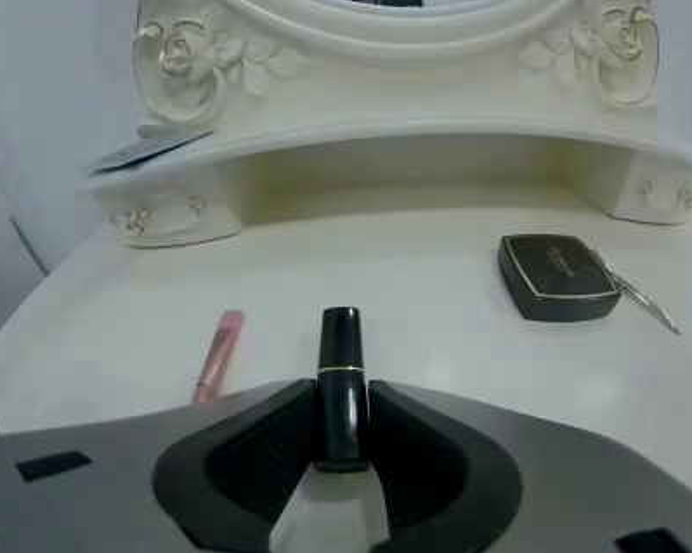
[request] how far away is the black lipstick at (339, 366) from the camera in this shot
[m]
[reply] approx. 0.118 m
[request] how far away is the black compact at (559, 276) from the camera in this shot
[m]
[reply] approx. 0.132 m
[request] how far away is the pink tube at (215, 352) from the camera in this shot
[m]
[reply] approx. 0.142 m
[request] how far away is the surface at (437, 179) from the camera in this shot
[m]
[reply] approx. 0.294 m
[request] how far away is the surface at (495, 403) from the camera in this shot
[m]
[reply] approx. 0.108 m
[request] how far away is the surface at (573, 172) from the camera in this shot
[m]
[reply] approx. 0.244 m
